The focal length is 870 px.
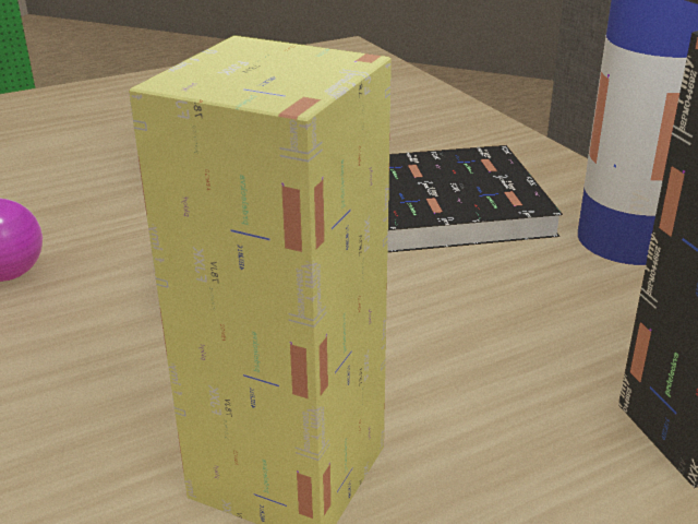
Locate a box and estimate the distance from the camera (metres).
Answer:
(271, 270), 0.332 metres

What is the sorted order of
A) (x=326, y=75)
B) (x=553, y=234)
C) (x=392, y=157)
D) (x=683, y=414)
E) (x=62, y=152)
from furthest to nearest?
(x=62, y=152), (x=392, y=157), (x=553, y=234), (x=683, y=414), (x=326, y=75)

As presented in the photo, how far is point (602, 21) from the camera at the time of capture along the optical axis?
6.613 ft

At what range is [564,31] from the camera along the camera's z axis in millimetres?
2138

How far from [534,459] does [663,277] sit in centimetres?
11.3

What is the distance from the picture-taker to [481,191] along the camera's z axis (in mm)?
673

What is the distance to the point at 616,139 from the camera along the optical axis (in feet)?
1.902

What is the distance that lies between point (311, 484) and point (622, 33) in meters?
0.352

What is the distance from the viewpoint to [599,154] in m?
0.598

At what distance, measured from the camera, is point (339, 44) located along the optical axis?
106.6 centimetres

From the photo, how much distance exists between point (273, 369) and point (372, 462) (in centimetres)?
11.3

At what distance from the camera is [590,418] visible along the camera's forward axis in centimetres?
47.6

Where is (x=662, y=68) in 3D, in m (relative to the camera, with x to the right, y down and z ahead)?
(0.196, -0.121, 0.542)

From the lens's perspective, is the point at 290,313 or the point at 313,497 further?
the point at 313,497

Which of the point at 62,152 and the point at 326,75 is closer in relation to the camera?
the point at 326,75

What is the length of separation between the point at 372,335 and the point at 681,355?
0.153 metres

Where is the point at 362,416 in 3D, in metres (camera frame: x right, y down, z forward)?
(0.007, 0.074, 0.414)

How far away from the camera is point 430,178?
693 millimetres
